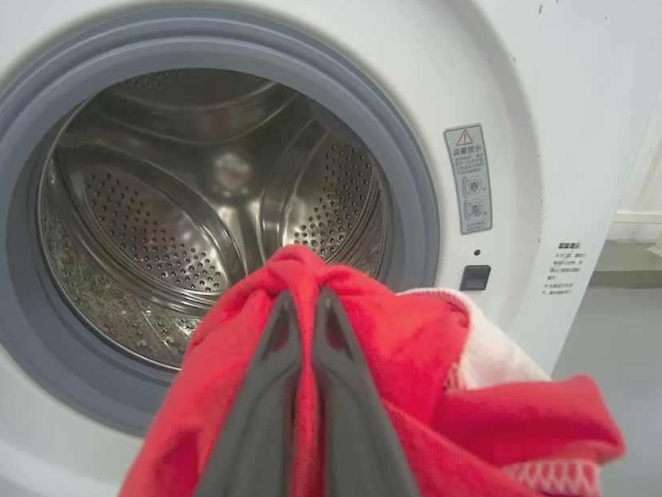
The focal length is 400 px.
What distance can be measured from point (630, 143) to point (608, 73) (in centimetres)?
5.6

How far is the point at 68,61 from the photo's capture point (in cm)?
21.3

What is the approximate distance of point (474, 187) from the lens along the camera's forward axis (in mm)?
298

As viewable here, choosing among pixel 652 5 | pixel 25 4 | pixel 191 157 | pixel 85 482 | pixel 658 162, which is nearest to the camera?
pixel 25 4

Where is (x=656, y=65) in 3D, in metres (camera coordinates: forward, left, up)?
(0.270, -0.218, 0.123)

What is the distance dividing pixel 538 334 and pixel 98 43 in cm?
38.5

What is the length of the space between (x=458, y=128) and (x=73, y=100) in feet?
0.799

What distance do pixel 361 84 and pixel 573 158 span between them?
16.0 cm

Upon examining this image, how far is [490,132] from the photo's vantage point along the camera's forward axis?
28.3 cm

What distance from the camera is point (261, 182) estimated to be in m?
0.624

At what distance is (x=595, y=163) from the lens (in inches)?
11.43

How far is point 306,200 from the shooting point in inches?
25.12

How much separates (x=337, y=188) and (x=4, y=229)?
46.1 cm

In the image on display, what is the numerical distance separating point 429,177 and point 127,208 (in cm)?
50.9

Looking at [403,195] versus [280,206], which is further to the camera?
[280,206]

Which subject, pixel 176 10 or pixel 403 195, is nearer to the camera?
pixel 176 10

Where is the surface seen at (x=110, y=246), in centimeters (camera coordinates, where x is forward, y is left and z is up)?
(62.8, 36.2, 0.2)

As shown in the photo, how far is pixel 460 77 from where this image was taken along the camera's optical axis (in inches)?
10.36

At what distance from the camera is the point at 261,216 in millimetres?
645

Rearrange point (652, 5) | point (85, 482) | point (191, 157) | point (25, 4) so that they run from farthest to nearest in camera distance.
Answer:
point (191, 157), point (85, 482), point (652, 5), point (25, 4)

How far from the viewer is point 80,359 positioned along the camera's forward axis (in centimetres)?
31.7

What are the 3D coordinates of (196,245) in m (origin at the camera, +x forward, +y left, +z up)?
(0.655, 0.225, 0.004)

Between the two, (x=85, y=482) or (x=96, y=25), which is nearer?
(x=96, y=25)
